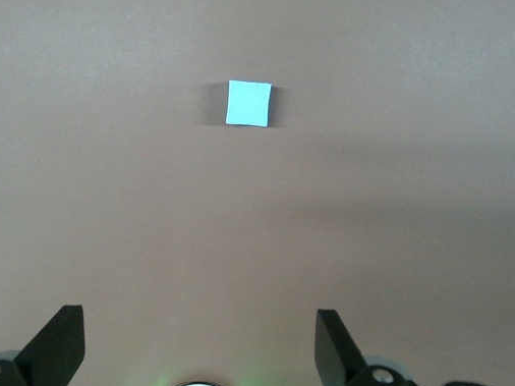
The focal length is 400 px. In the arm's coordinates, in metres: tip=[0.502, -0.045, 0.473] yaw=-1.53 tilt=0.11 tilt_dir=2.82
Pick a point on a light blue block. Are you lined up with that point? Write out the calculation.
Light blue block: at (247, 109)
Going straight down, the gripper lands at: (230, 165)
Error right in the image ~ 0.028 m
Error up in the image ~ 0.088 m
Image right, in the arm's axes = (cos(yaw), sin(yaw)) = (cos(-1.53), sin(-1.53)) = (0.041, -0.999)
Image up, in the arm's axes = (-sin(yaw), cos(yaw)) = (0.999, 0.041)
Move = error right * image right + error up * image up = 0.028 * (0.041, -0.999) + 0.088 * (0.999, 0.041) = (0.089, -0.024) m
Target = tip + move = (0.502, -0.045) + (0.089, -0.024) = (0.591, -0.069) m
Distance to move = sqrt(0.089**2 + (-0.024)**2) = 0.092 m
Lined up (within 0.02 m)? 0.092 >= 0.02, so no
